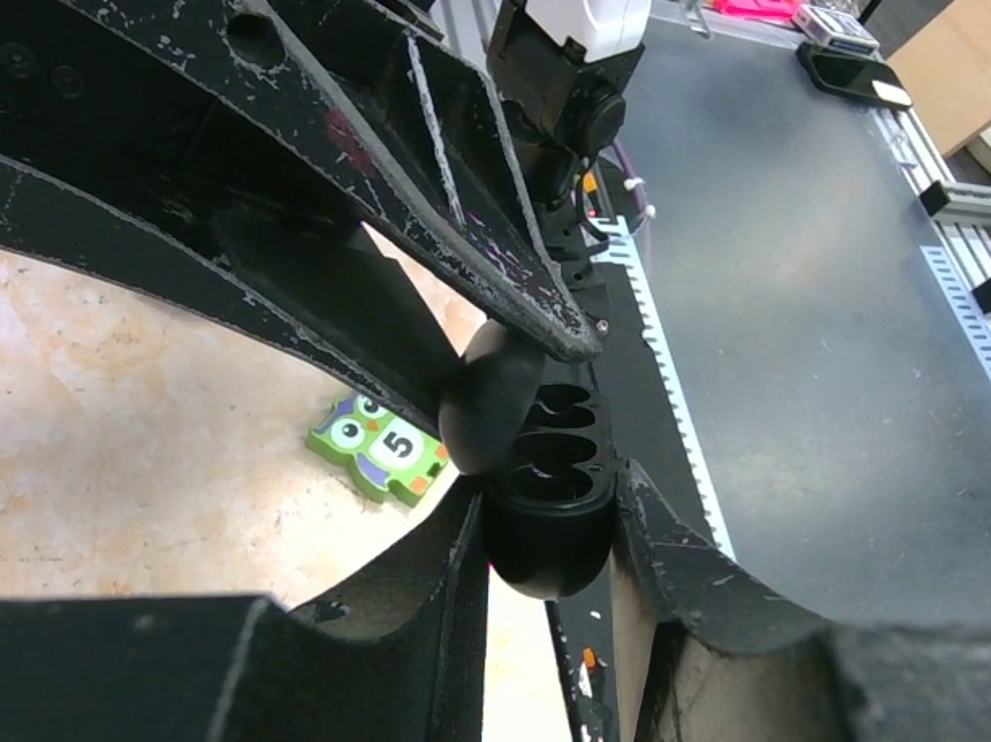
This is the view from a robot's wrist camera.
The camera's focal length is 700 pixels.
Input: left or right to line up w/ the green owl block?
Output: left
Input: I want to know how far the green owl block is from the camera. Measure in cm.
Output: 37.8 cm
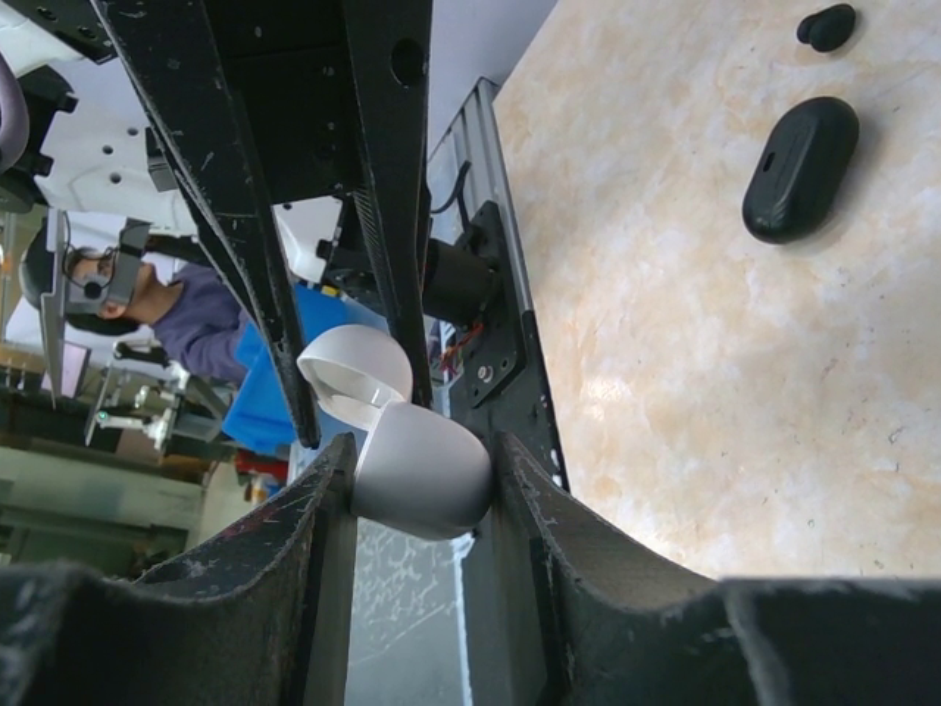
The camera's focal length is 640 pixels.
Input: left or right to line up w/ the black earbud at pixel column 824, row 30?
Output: right
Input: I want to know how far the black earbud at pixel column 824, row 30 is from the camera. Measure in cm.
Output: 30.0 cm
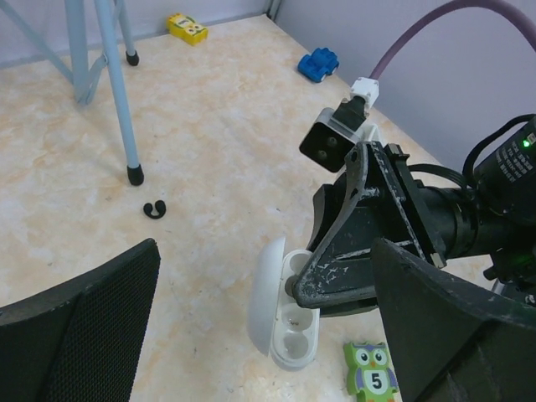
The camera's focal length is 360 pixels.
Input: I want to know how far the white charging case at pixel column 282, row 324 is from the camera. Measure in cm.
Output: 18.2 cm
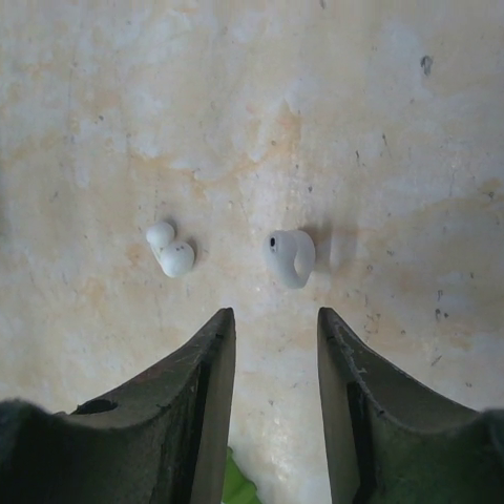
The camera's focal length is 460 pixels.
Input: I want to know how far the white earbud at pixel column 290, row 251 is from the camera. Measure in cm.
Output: 17.1 cm
